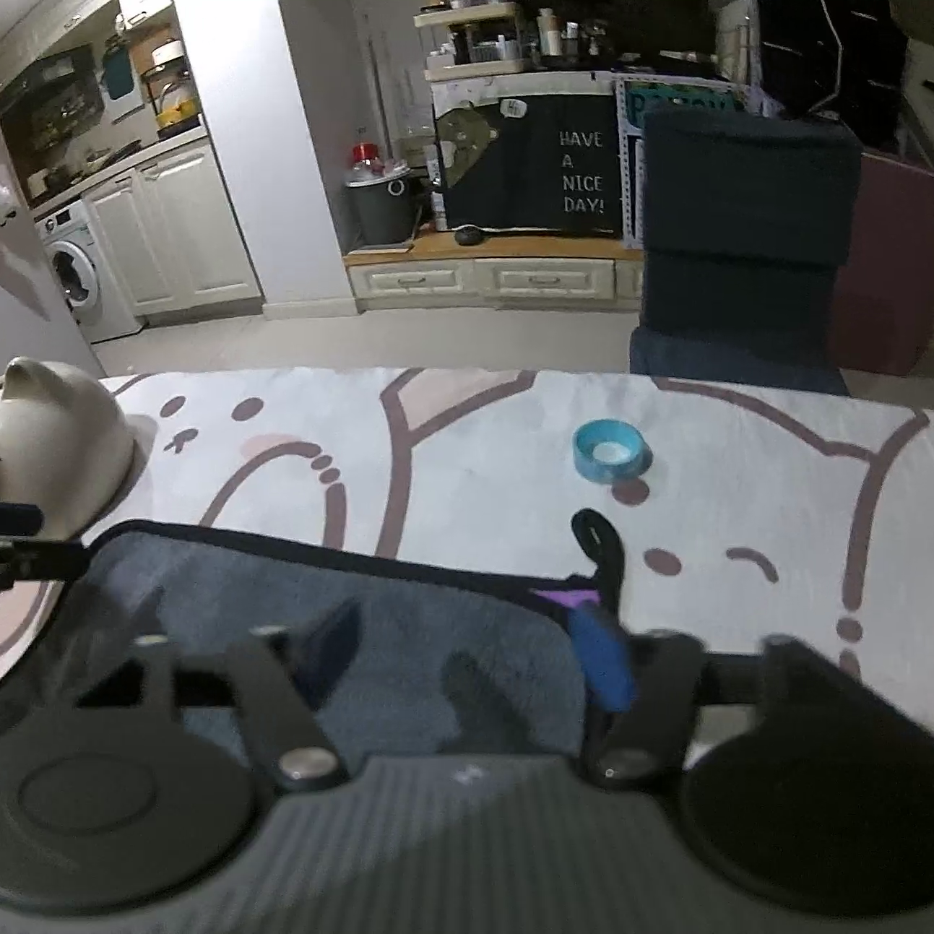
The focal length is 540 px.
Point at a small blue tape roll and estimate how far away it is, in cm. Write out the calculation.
Position in the image: (610, 453)
Edge pixels: (573, 452), (650, 449)
Apparent size = sqrt((650 - 573)**2 + (452 - 449)**2) = 77 px
Physical size ~ 4.0 cm
Distance = focal length * physical size / apparent size = 540 * 4.0 / 77 = 28.1 cm
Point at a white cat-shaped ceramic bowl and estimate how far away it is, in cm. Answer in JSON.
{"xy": [53, 443], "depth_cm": 26.8}
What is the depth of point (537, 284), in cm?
179.6
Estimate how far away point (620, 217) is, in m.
1.594
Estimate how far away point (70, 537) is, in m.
0.295
